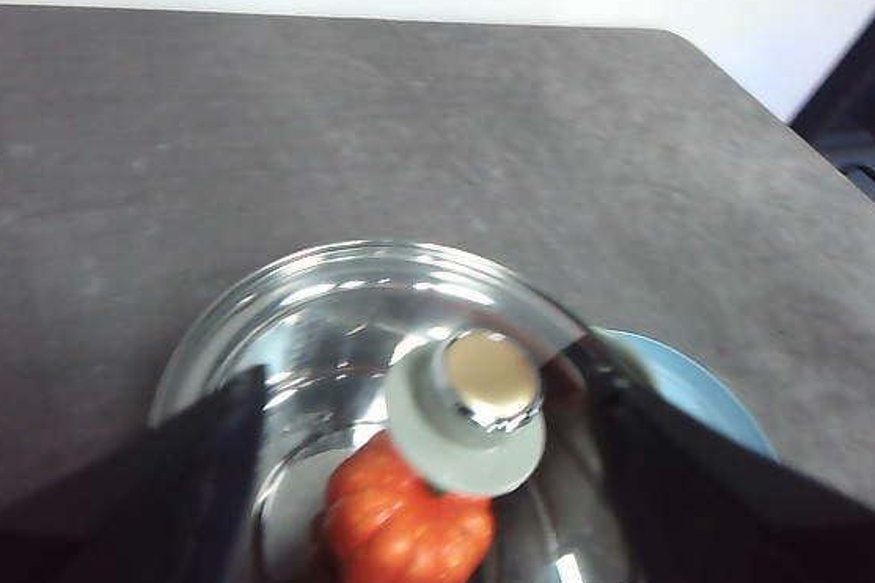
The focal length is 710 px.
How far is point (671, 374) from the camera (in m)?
0.578
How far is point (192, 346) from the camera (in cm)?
30.7
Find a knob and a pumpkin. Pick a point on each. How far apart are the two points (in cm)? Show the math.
Knob: pixel (468, 414), depth ≈ 25.8 cm
Pumpkin: pixel (404, 538), depth ≈ 31.0 cm
Gap in the image plane ≈ 7.1 cm
Depth gap = 31.0 - 25.8 = 5.2 cm
Straight-line distance = √(gap in the image plane² + depth gap²) = √(7.1² + 5.2²) = 8.8 cm
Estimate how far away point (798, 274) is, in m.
0.754
